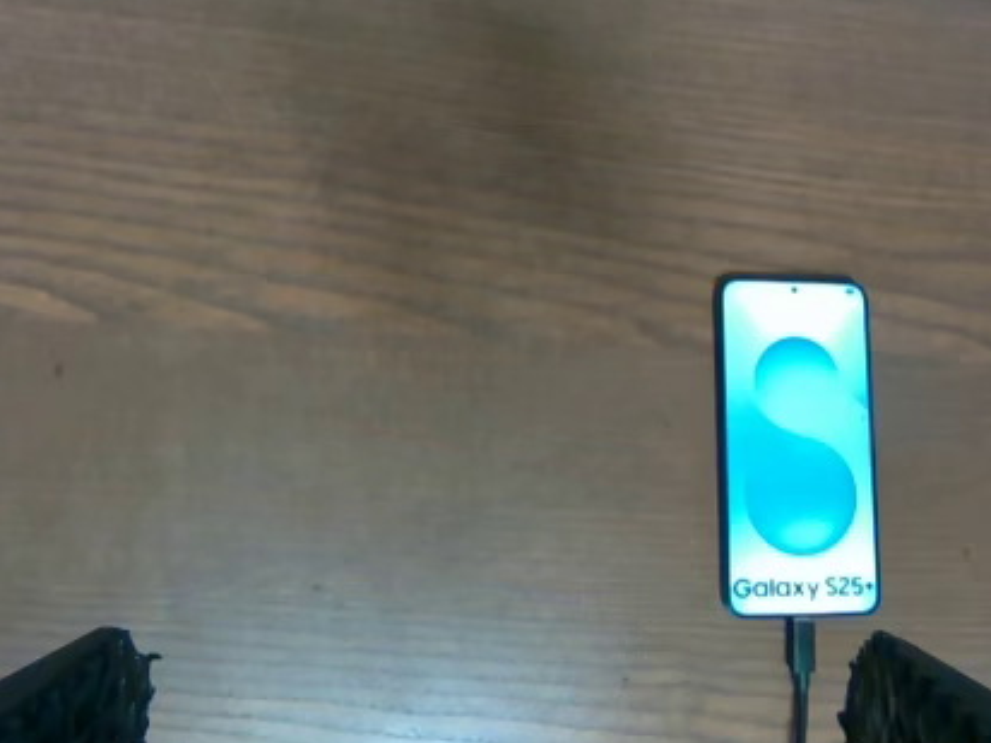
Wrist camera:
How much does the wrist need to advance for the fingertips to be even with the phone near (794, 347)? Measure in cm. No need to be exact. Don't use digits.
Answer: twenty-seven centimetres
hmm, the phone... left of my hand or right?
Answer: right
